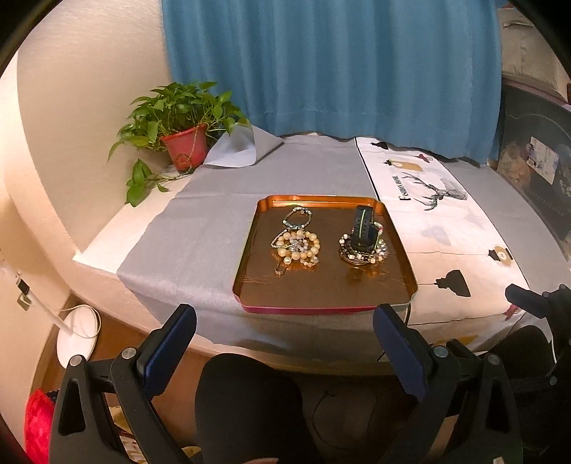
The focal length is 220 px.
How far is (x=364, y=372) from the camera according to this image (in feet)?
1.965

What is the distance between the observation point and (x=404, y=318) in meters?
0.250

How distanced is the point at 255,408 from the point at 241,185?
0.472 metres

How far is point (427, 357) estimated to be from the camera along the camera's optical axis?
6.1 cm

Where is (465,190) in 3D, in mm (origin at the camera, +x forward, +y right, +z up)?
(468, 534, 153)

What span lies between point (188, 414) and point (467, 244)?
3.082 feet

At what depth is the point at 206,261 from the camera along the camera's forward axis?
34.6 cm

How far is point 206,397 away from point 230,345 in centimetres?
21.5

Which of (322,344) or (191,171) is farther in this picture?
(191,171)

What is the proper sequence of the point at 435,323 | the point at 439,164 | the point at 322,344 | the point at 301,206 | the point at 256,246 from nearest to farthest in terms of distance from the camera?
the point at 435,323 < the point at 322,344 < the point at 256,246 < the point at 301,206 < the point at 439,164

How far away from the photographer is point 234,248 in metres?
0.362

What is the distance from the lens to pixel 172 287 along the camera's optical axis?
1.027 ft

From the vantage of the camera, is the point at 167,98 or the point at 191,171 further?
the point at 191,171

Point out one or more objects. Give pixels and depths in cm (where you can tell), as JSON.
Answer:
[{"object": "copper tray", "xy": [323, 294], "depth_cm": 28.6}, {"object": "thin chain bracelet", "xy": [298, 216]}, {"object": "potted plant", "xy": [184, 137], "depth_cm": 53.6}, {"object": "folded grey cloth", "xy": [237, 154], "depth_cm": 65.2}, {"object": "cream bead bracelet", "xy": [298, 248]}]

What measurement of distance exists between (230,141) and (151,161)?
0.289 m

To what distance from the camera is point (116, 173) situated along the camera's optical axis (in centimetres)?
48.7

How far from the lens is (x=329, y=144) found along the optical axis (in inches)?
27.82

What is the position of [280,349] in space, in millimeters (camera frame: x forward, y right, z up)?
(364, -6, -193)
